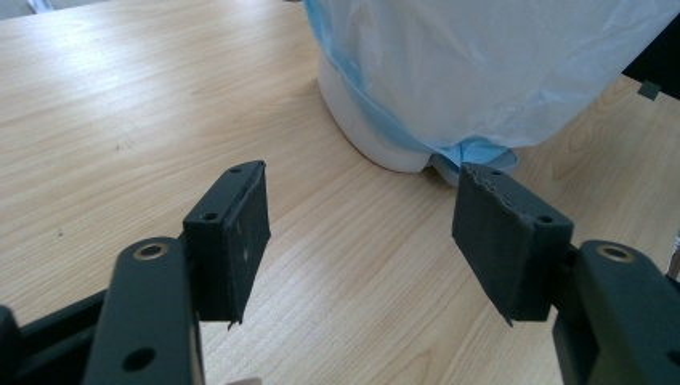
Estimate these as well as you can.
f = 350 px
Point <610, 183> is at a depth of 326 millimeters.
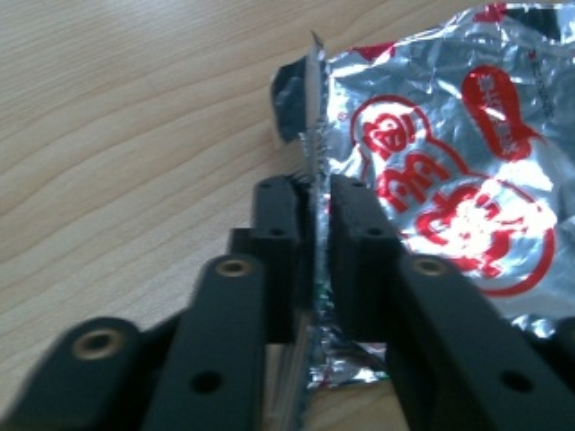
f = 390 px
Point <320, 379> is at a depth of 86 millimeters.
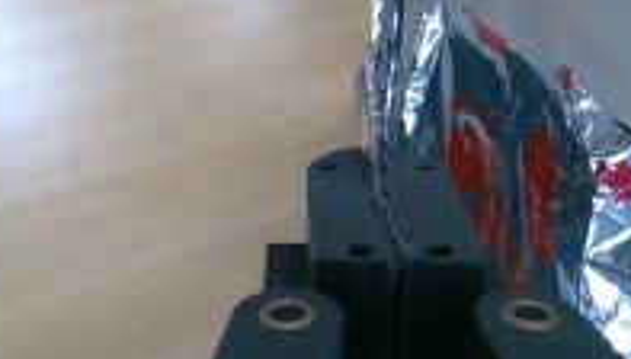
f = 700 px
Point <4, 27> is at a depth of 428 millimeters.
